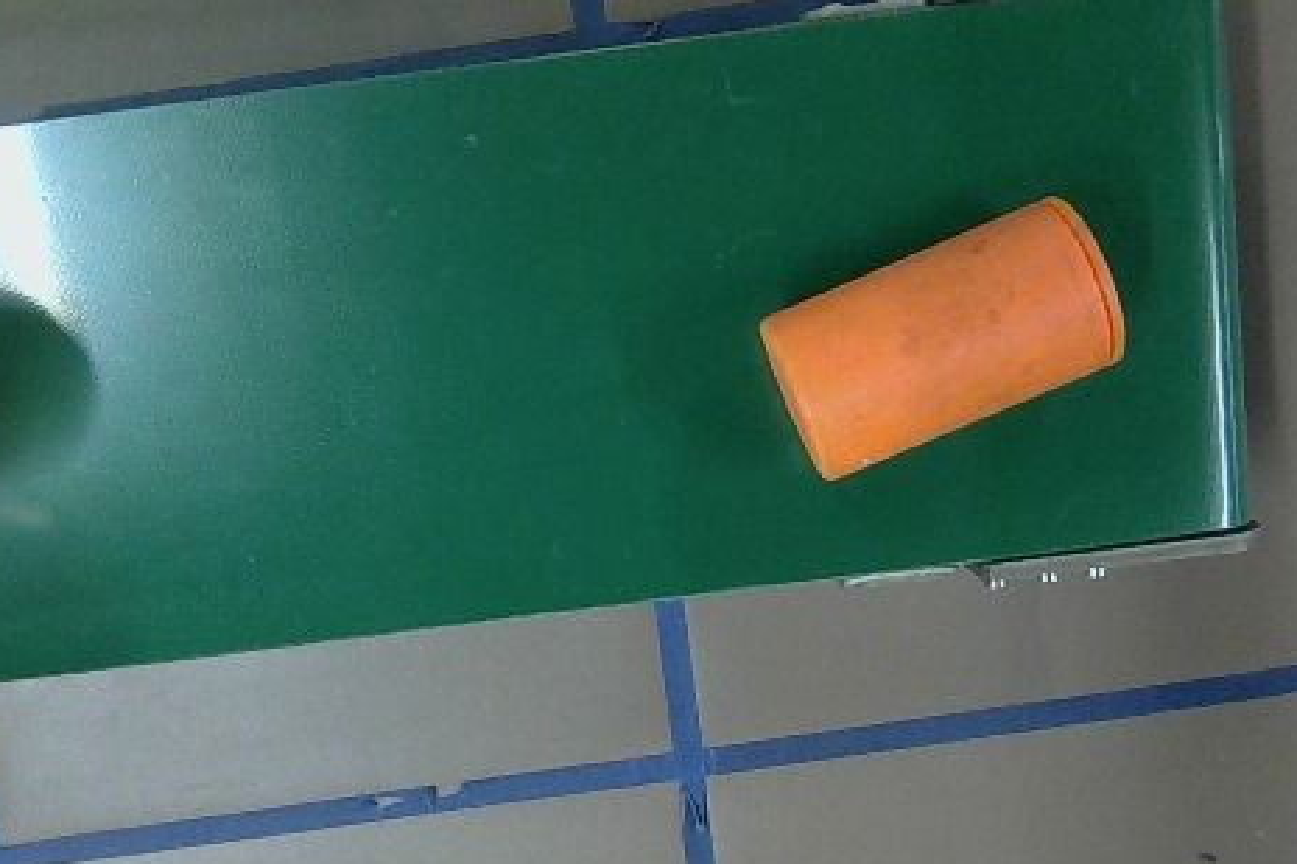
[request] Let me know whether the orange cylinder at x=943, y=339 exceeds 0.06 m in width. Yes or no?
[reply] No.
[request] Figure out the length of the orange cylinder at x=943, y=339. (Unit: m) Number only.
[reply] 0.088
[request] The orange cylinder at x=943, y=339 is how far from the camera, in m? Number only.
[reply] 0.329
